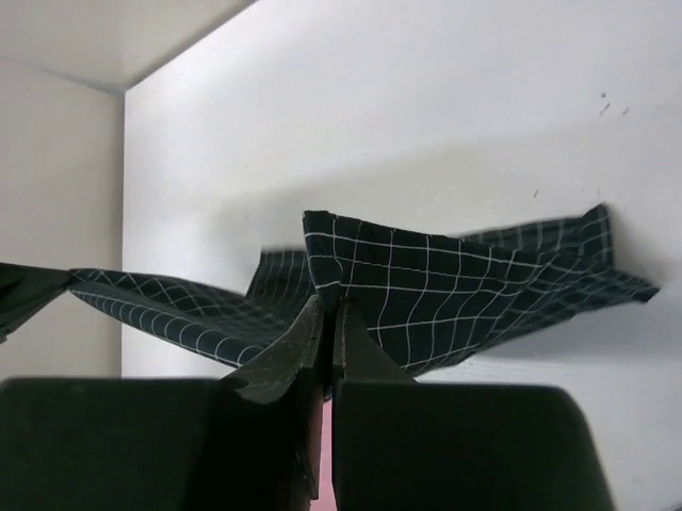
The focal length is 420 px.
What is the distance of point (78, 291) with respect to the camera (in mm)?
352

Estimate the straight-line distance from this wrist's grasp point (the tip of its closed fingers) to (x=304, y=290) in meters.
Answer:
0.35

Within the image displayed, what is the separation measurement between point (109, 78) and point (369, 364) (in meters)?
0.92

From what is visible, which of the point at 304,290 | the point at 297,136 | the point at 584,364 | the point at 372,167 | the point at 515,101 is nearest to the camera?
the point at 584,364

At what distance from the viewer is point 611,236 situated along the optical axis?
12.44 inches

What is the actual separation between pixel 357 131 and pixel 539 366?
301 mm

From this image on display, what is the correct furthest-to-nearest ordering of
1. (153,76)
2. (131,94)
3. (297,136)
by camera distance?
(131,94)
(153,76)
(297,136)

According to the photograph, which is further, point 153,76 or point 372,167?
point 153,76

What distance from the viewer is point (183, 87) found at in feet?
2.29

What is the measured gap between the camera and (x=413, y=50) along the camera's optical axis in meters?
0.43

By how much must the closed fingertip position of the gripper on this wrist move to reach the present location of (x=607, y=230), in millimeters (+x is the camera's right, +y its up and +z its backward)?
(202, 36, -167)

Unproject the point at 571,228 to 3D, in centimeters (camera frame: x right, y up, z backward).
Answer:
(17.6, 1.9, -33.0)

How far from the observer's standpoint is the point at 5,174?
0.69m

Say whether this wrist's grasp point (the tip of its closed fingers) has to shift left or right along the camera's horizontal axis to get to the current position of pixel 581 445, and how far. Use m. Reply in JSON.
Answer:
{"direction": "right", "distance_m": 0.023}

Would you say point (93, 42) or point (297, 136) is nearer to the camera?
point (297, 136)

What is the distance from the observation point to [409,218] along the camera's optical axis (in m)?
0.42

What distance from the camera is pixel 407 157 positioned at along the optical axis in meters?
0.43

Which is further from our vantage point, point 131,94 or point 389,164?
point 131,94

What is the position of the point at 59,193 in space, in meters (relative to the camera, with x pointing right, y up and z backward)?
(-0.532, 0.108, -0.755)

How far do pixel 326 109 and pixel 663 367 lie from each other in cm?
41.2

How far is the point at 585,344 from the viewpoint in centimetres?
32.4

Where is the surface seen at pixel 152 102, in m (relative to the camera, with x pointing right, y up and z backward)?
(-0.363, 0.275, -0.762)

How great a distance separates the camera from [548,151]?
0.35m

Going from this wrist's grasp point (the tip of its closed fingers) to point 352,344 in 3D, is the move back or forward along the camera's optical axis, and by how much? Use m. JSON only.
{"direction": "back", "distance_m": 0.050}

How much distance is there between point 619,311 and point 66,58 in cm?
89.2

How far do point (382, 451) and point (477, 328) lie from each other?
8.58 inches

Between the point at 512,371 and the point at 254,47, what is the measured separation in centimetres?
53.5
